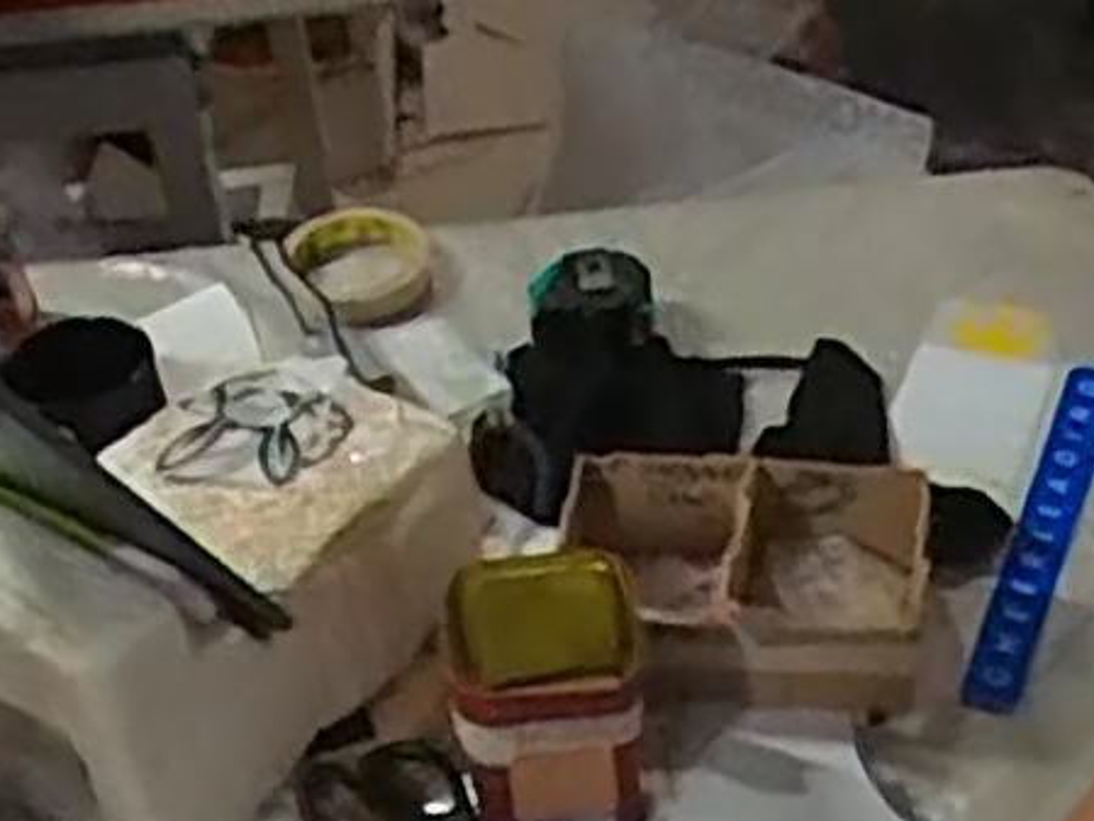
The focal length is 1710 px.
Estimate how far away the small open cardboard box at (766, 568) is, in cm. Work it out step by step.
Edges: (560, 543), (927, 543)
Actual size ≈ 17.9 cm
Apparent size = 927 - 560 = 367 px
Depth = focal length · actual size / apparent size = 1710 · 17.9 / 367 = 83.4 cm
